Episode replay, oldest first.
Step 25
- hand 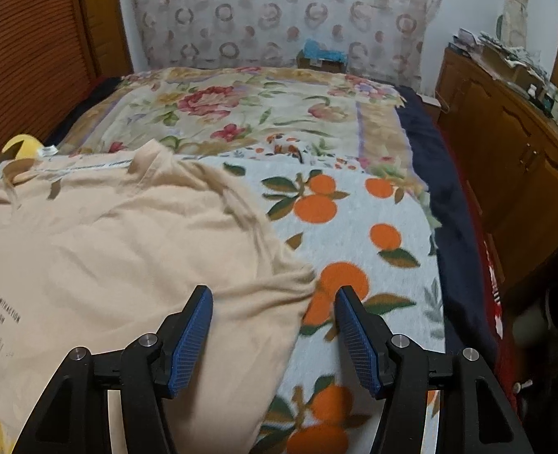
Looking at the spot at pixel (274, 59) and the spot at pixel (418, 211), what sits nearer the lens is the spot at pixel (418, 211).
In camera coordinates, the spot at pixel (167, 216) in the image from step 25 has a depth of 155 mm.
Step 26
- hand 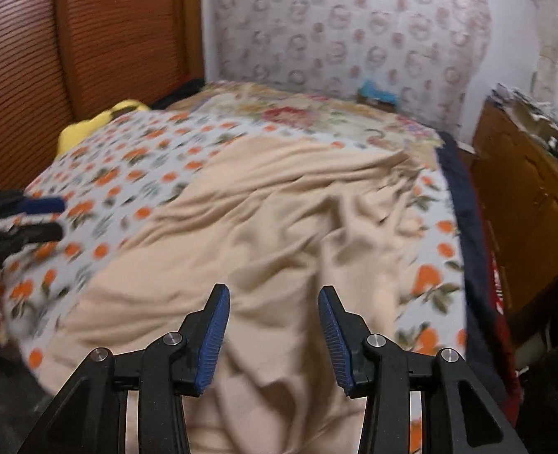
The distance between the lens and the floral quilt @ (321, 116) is 1138 mm.
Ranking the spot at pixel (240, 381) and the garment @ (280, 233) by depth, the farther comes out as the garment @ (280, 233).
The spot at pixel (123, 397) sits 59 mm from the camera.
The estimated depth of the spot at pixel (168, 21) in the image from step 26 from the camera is 904 mm.
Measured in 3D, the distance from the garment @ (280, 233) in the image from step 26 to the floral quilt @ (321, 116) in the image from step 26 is 1086 mm.
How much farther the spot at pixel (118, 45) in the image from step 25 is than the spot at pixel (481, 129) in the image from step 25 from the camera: 337 mm.
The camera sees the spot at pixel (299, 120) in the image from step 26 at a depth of 1090 mm.
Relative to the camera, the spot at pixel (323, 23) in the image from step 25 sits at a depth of 1295 mm.
